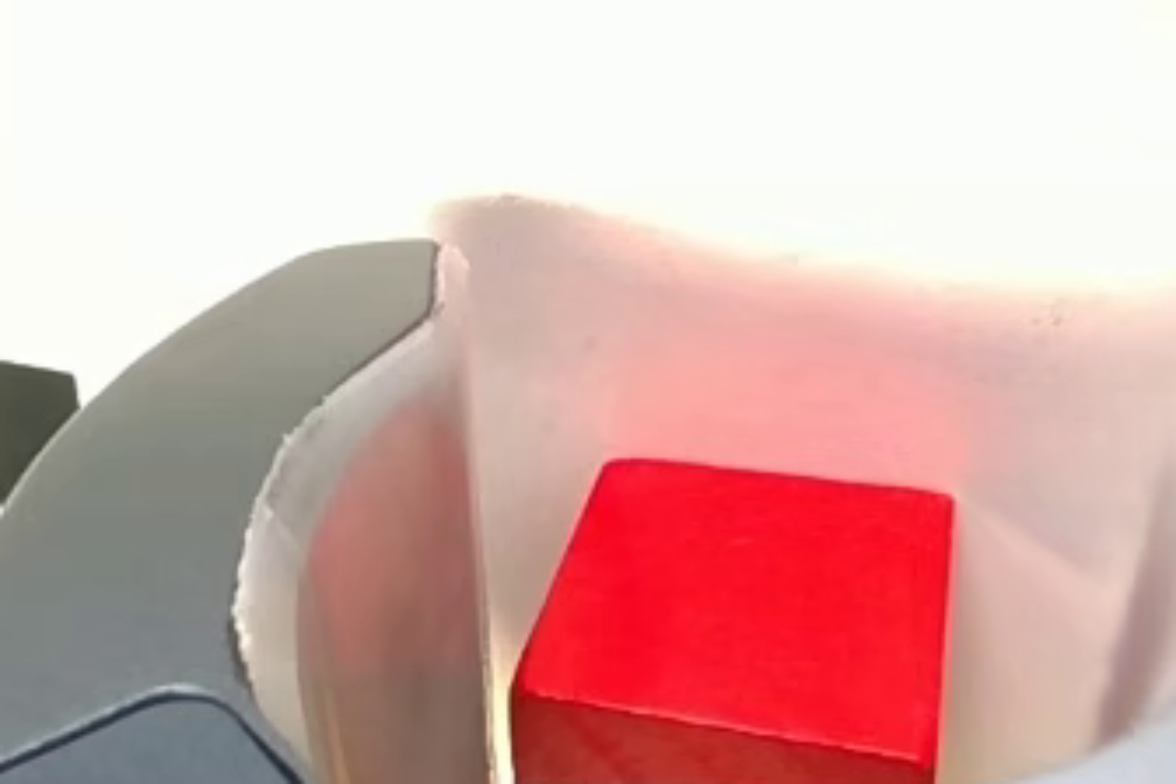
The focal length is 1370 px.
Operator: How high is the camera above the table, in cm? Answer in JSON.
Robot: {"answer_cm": 12.9}
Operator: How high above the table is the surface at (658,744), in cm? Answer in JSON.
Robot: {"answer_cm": 4.3}
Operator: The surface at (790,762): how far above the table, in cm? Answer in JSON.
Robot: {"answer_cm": 4.3}
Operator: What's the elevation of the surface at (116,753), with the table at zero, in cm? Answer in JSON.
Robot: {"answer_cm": 9.0}
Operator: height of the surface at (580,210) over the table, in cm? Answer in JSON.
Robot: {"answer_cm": 0.0}
